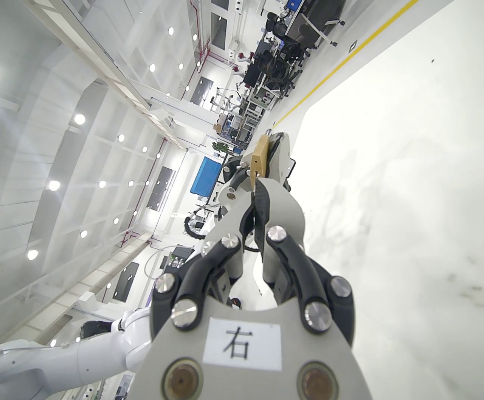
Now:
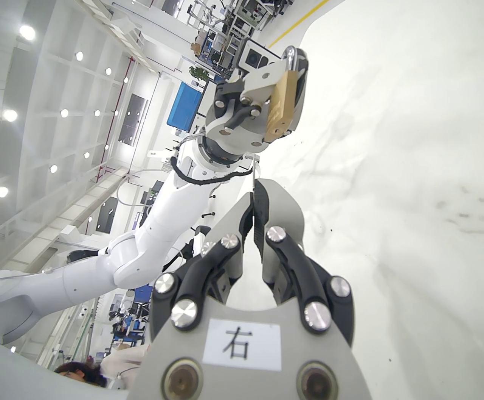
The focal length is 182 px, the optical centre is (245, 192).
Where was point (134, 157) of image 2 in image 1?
[159, 221]
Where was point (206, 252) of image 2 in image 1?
on the gripper
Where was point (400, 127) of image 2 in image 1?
[397, 197]
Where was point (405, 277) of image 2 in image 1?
[432, 362]
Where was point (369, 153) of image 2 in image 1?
[374, 223]
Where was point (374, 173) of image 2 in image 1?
[382, 243]
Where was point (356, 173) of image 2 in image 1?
[365, 243]
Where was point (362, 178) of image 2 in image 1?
[371, 248]
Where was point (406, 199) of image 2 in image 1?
[418, 272]
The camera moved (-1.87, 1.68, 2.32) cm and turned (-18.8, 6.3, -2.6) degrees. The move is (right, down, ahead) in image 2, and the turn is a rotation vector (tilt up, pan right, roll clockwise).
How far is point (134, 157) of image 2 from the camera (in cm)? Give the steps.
In image 1: (159, 221)
Lens distortion: small
Corrected for the turn = (159, 221) rotated by (18.8, -6.3, 2.6) degrees = (132, 156)
Disparity in x = 132 − 134 = -2 px, too small to triangulate
Depth ≈ 552.7 cm
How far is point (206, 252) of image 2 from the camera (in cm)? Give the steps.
In image 1: it moves with the camera, so can't triangulate
Depth ≈ 8.3 cm
